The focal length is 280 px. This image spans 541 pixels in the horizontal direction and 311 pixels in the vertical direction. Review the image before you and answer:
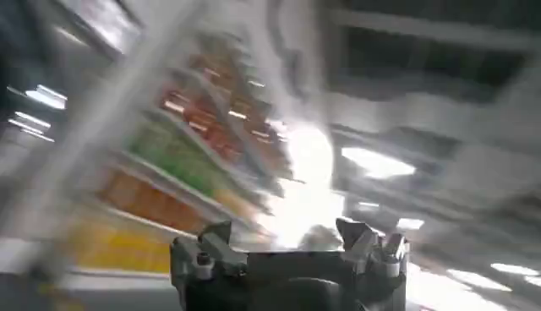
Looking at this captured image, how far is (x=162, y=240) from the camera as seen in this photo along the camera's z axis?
1972 mm
